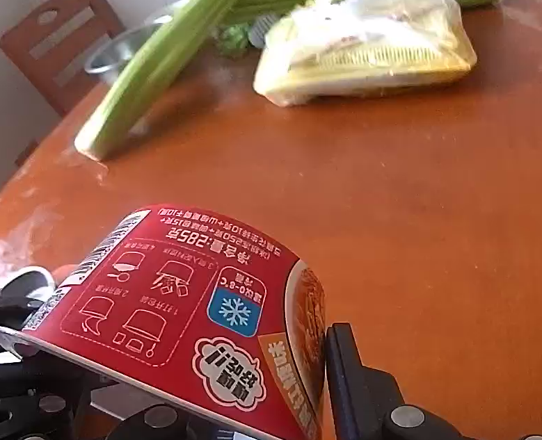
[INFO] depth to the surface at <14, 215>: 17.5 inches
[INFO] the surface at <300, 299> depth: 4.4 inches
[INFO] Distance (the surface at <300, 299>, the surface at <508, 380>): 5.7 inches
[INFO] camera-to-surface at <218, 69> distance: 21.3 inches
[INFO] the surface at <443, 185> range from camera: 11.4 inches
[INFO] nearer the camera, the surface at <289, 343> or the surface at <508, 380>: the surface at <289, 343>
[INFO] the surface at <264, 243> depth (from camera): 4.4 inches
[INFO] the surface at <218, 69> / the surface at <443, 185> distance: 14.3 inches
